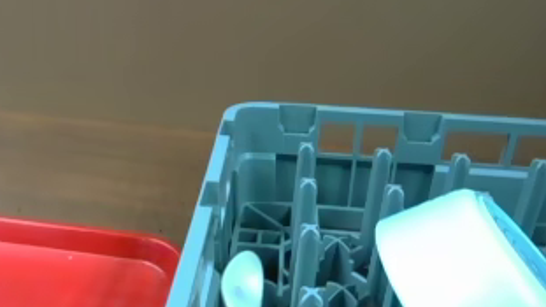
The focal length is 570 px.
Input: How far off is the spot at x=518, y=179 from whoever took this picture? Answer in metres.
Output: 0.441 metres or so.
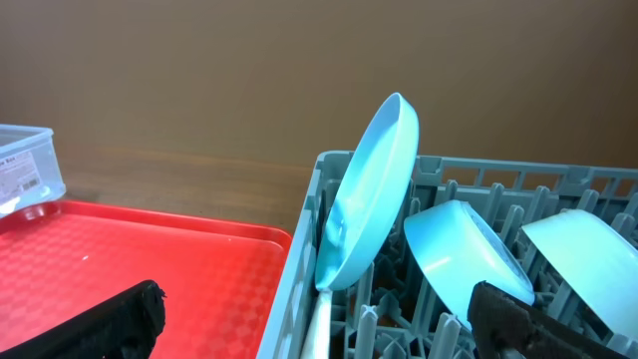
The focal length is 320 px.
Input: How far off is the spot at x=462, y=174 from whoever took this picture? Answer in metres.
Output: 0.448 metres or so.
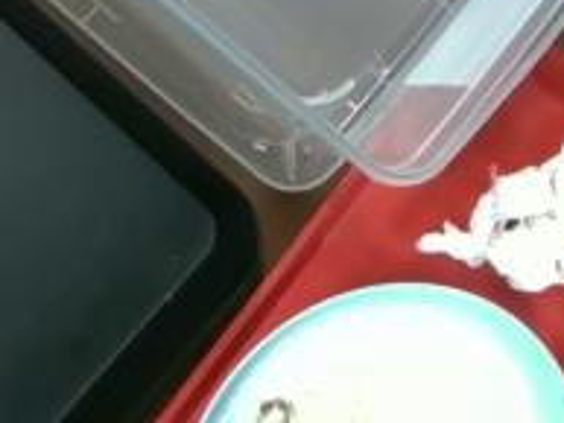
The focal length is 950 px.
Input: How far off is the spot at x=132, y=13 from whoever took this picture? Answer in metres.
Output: 0.386 metres or so.
